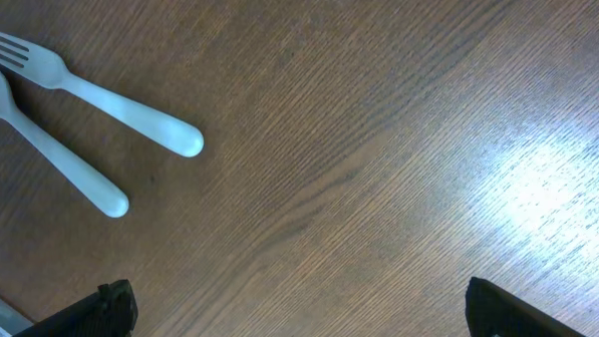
Query: In the end effector's frame, what displacement reaches the fork at (41, 66)?
1) right by 175 mm, down by 50 mm and forward by 162 mm
2) left by 175 mm, down by 50 mm and forward by 162 mm
3) right by 175 mm, up by 50 mm and forward by 162 mm
4) left by 175 mm, up by 50 mm and forward by 162 mm
Result: 4
